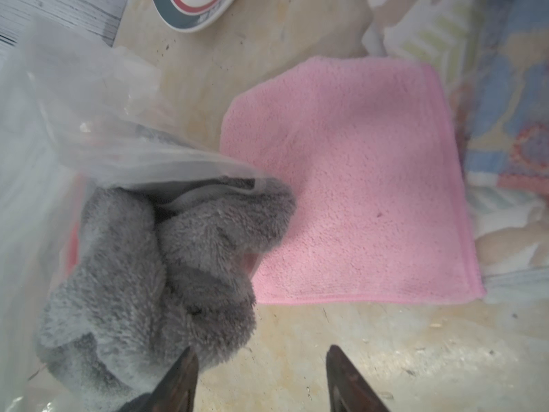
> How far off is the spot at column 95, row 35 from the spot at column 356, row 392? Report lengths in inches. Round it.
Looks like 20 inches.
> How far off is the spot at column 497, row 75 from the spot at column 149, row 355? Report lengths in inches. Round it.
Looks like 7 inches.
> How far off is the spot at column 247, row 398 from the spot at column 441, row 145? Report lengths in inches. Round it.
Looks like 12 inches.
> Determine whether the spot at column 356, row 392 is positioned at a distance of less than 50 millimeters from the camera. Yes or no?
No
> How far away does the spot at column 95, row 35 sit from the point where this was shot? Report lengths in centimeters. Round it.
Roughly 35 centimeters from the viewpoint.
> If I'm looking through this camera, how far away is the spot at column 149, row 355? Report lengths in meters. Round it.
Approximately 0.10 meters.
